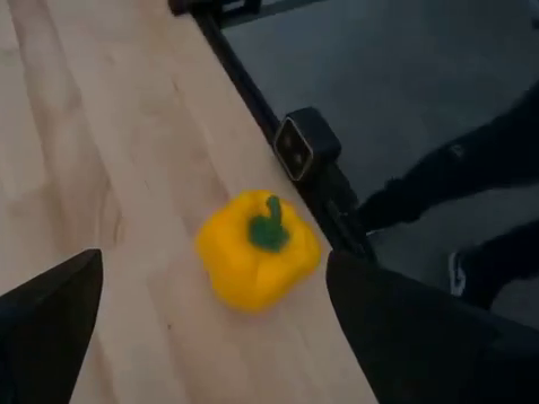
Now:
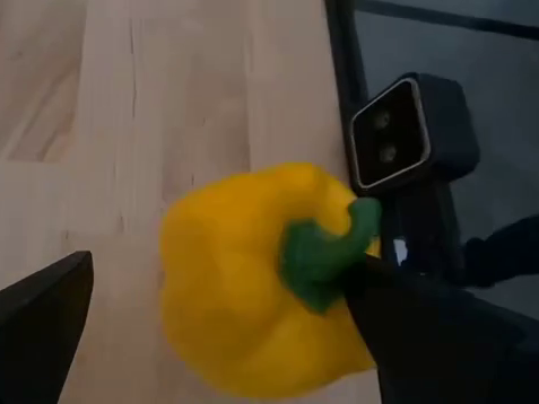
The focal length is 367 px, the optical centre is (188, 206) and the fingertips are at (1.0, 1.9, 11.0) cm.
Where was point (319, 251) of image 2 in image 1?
[266, 226]
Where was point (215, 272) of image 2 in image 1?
[226, 257]
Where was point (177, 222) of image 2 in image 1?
[203, 241]
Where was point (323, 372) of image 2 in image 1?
[290, 278]
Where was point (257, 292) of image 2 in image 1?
[246, 259]
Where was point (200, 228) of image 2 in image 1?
[214, 242]
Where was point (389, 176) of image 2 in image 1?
[303, 170]
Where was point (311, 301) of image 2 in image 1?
[272, 250]
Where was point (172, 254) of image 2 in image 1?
[206, 257]
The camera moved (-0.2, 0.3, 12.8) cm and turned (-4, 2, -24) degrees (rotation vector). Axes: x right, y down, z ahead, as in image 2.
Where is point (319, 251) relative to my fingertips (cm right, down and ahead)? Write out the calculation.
In image 1: (266, 226)
Lens distortion: small
Without the rotation = (266, 226) rotated by (4, -2, 24) degrees = (243, 228)
Disparity in x = 243 - 319 = -76 px
Pixels from centre = 243 - 188 = 55 px
Depth = (focal length * move right - pixels from centre * move ahead) / disparity = (367 * (-0.2) - 55 * 12.8) / (-76) = (-73.4 - 704) / (-76) = -777.4 / (-76) = 10.2 cm
Right of the camera = (x - centre x) * depth / focal length = (319 - 188) * 10.2 / 367 = 3.6 cm
Down from the camera = (y - centre y) * depth / focal length = (251 - 206) * 10.2 / 367 = 1.3 cm
From the fingertips = (right, down, depth) - fingertips = (3.6, 1.3, 10.2) - (1.0, 1.9, 11.0) = (2.6, -0.6, -0.8) cm
Would the fingertips close on that exact spot? maybe
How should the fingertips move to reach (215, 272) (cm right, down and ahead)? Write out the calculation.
In image 1: (226, 257)
Lens distortion: small
Without the rotation = (226, 257) rotated by (4, -2, 24) degrees = (195, 240)
Disparity in y = 240 - 272 = -32 px
Pixels from centre = 240 - 206 = 34 px
Depth = (focal length * move down - pixels from centre * move ahead) / disparity = (367 * 0.3 - 34 * 12.8) / (-32) = (110.1 - 435.2) / (-32) = -325.1 / (-32) = 10.2 cm
Right of the camera = (x - centre x) * depth / focal length = (215 - 188) * 10.2 / 367 = 0.8 cm
Down from the camera = (y - centre y) * depth / focal length = (272 - 206) * 10.2 / 367 = 1.8 cm
From the fingertips = (right, down, depth) - fingertips = (0.8, 1.8, 10.2) - (1.0, 1.9, 11.0) = (-0.2, -0.1, -0.8) cm
Would the fingertips close on that exact spot? yes
